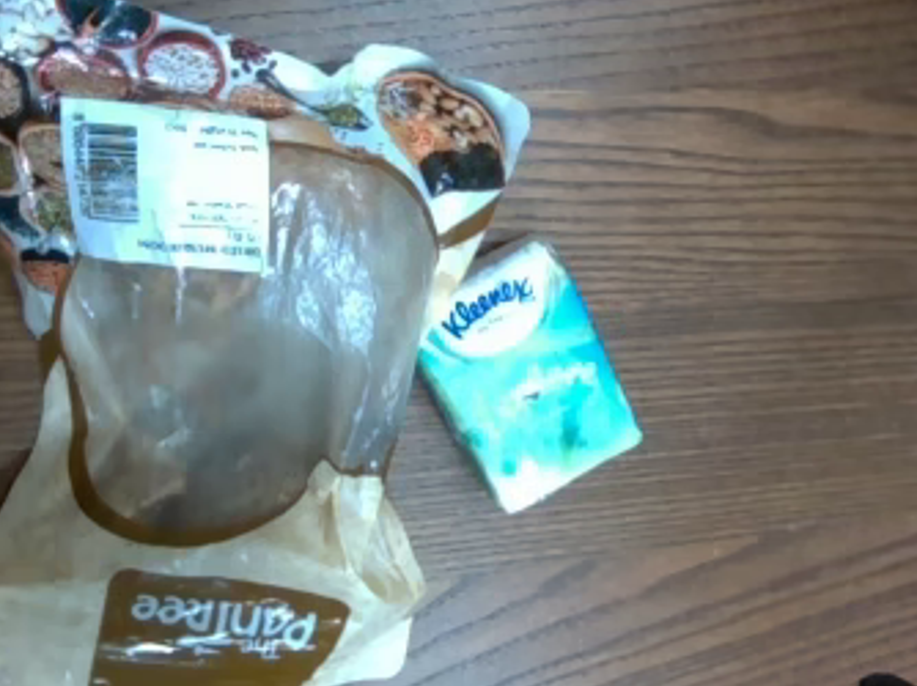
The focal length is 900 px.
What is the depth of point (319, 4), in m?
0.26
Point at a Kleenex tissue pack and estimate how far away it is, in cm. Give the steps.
Pixel: (512, 358)
Edges: (470, 274), (576, 476)
Span in the image = sqrt((576 - 470)**2 + (476 - 274)**2) = 228 px
Real span ~ 7.4 cm
Distance = focal length * real span / span in the image = 900 * 7.4 / 228 = 29.2 cm
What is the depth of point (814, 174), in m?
0.31
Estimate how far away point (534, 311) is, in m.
0.27
